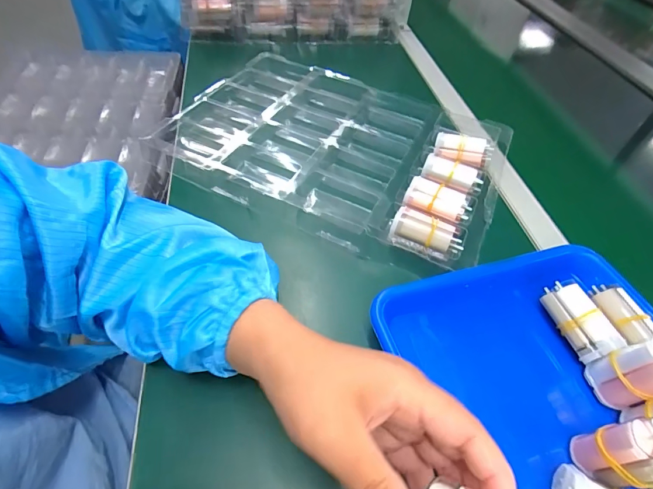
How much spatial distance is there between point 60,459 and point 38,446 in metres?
0.053

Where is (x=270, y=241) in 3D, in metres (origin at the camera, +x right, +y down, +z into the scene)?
(-0.060, -0.003, 0.392)

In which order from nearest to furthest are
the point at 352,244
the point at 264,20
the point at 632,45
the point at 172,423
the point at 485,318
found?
1. the point at 172,423
2. the point at 485,318
3. the point at 352,244
4. the point at 264,20
5. the point at 632,45

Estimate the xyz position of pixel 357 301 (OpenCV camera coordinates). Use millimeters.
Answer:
(30, 55, 355)

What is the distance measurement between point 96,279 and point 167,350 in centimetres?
7.4

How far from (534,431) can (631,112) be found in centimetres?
197.8

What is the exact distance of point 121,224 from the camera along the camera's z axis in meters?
0.294

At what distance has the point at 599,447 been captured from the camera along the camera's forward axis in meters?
0.248

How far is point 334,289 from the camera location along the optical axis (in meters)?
0.356

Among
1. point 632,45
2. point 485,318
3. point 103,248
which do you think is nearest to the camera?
point 103,248

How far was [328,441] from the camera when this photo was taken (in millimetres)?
181

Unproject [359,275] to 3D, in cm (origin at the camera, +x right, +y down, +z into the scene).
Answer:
(3.3, 3.1, 37.2)

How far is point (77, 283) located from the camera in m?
0.274

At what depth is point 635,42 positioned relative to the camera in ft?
3.971

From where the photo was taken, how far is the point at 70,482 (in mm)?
295

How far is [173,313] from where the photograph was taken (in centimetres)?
25.2

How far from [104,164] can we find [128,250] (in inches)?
3.72

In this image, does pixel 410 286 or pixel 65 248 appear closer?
pixel 65 248

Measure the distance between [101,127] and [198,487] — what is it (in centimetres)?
57.0

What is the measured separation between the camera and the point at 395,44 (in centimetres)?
74.5

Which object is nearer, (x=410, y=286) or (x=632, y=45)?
(x=410, y=286)

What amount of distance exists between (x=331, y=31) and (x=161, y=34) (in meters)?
0.837

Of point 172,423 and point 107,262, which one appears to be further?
point 172,423
